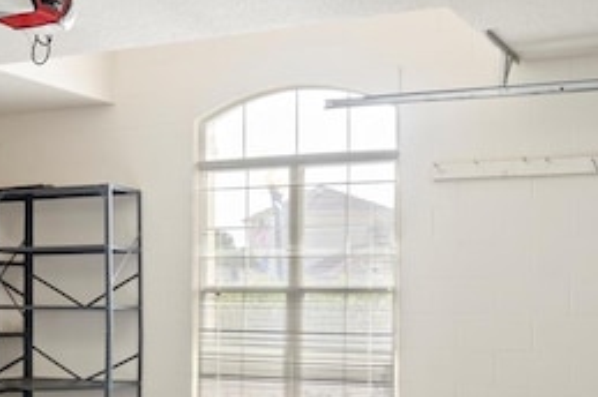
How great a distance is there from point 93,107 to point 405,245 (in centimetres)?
279

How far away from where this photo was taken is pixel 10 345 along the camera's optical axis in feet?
26.1

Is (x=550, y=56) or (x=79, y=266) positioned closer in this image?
(x=550, y=56)

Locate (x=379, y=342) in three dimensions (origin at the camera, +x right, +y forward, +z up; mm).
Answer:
(559, 6887, -1010)

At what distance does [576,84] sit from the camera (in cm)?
612

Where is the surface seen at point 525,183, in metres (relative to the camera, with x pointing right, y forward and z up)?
(1.45, 6.59, 0.08)

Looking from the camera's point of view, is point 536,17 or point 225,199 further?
point 225,199

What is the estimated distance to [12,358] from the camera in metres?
7.92

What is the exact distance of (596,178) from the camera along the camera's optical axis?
21.1 ft

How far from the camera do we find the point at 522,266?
653 centimetres

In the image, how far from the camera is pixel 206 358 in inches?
290

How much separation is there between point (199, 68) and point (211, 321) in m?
1.92

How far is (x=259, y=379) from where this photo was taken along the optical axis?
23.6 ft

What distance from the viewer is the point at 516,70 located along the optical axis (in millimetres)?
6697

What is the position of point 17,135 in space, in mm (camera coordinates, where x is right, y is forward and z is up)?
(-2355, 8115, 535)

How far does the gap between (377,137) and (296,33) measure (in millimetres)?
964

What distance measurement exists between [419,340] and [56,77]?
10.5 feet

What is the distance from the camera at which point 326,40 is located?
7.16 meters

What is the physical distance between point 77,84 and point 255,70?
1349mm

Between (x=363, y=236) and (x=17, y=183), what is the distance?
3.01 meters
